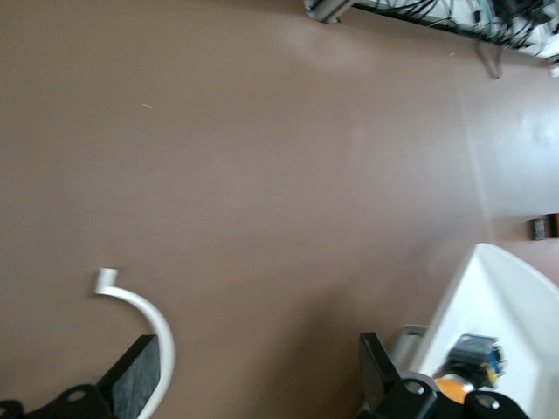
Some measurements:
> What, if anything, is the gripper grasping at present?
It is grasping nothing.
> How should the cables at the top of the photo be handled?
They should be moved gently, without pulling on their connections.
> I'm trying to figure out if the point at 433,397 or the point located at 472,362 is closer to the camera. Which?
the point at 433,397
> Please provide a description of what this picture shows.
The picture shows a brown surface with a curved white piece near a black gripper finger, a white container with mechanical parts beside it at the lower right, and a cluster of cables at the top right.
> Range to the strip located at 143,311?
36.2 cm
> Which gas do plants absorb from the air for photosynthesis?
Plants absorb carbon dioxide for photosynthesis.
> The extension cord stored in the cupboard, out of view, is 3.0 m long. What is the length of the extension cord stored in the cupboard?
The extension cord is 3.0 m long.
